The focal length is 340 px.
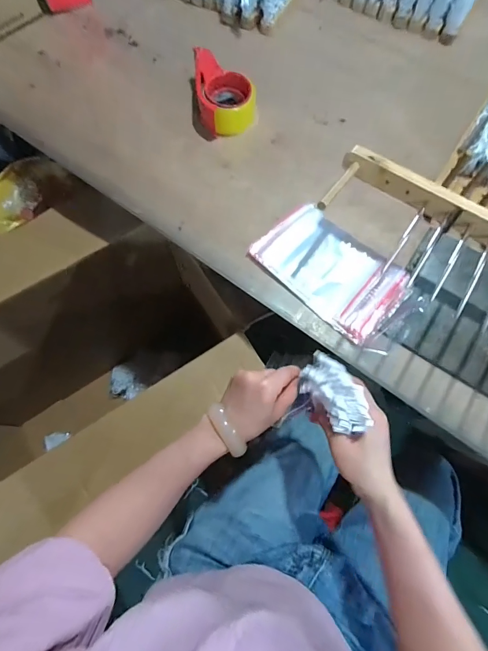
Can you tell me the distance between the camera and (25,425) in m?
1.08

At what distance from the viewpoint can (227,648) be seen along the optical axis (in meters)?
0.27

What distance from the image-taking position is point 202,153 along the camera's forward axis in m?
0.63

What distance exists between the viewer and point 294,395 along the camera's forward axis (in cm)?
43.1

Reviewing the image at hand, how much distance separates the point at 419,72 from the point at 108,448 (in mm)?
908

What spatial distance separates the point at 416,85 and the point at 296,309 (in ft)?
1.77

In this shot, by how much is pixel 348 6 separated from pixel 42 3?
2.245 ft

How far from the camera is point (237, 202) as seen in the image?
585 mm

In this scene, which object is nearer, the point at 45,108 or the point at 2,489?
the point at 2,489

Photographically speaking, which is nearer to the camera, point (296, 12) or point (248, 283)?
point (248, 283)

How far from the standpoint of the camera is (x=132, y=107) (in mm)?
685

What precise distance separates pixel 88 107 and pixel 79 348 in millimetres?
599

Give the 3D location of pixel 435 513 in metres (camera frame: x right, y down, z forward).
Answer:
(0.310, 0.305, 0.557)

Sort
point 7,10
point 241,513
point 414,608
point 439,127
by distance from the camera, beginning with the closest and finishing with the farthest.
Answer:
point 414,608, point 241,513, point 439,127, point 7,10

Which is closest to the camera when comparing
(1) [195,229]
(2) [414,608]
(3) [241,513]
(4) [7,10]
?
(2) [414,608]

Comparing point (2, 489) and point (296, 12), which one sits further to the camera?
point (296, 12)

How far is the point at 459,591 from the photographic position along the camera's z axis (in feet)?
3.46

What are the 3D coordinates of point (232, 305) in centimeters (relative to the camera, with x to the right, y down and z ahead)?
(-2.1, -3.6, 61.2)

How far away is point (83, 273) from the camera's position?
0.74 meters

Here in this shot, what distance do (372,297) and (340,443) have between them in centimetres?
22.5

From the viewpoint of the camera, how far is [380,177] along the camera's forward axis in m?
0.44

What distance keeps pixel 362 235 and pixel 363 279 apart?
0.12 meters

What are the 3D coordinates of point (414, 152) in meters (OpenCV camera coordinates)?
(0.306, -0.309, 0.615)
